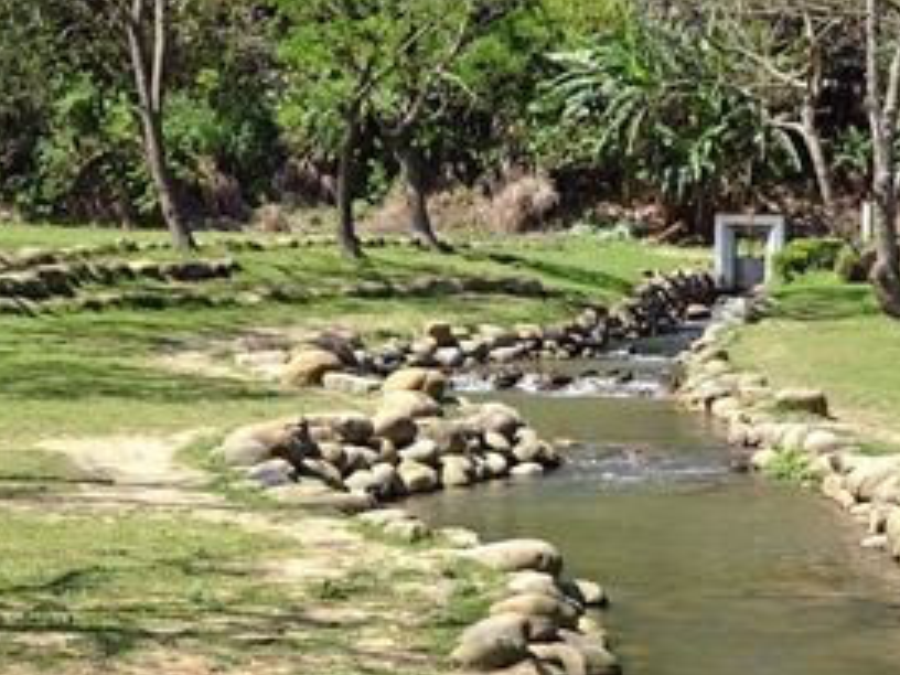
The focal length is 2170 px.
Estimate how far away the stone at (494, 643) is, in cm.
1072.7
